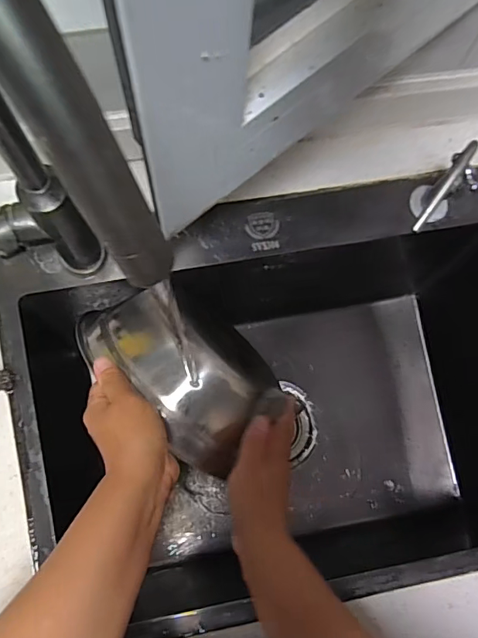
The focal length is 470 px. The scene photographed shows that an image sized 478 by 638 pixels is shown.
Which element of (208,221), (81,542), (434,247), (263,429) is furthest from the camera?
(434,247)

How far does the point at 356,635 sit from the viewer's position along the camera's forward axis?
0.302 m

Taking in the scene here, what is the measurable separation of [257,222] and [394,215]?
159 millimetres

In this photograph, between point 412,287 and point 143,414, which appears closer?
point 143,414

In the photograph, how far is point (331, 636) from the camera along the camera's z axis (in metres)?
0.303

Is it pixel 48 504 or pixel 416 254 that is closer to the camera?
pixel 48 504

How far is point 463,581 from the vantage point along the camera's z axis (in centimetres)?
45.3

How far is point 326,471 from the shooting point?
2.253 feet

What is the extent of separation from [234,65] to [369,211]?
338 mm

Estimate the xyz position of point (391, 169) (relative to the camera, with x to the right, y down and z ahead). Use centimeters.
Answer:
(18.0, -16.5, 59.8)

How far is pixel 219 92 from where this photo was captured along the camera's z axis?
281 millimetres

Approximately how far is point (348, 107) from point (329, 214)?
0.114 m

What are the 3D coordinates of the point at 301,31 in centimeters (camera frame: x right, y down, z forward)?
(4.0, -17.3, 34.0)

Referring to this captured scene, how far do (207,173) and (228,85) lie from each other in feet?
0.197

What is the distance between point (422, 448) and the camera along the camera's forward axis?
889 mm

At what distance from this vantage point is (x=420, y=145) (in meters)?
0.632

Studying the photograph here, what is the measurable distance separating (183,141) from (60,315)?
1.092 feet

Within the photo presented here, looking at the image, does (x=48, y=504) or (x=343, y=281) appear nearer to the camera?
(x=48, y=504)

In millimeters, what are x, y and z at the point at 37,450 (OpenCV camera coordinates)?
(-205, 135, 458)

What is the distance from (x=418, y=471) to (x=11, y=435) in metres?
0.758

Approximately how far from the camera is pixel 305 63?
34.0cm

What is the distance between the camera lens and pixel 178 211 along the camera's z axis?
13.13 inches

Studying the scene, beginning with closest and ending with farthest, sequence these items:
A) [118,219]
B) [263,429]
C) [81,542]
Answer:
[118,219] < [81,542] < [263,429]
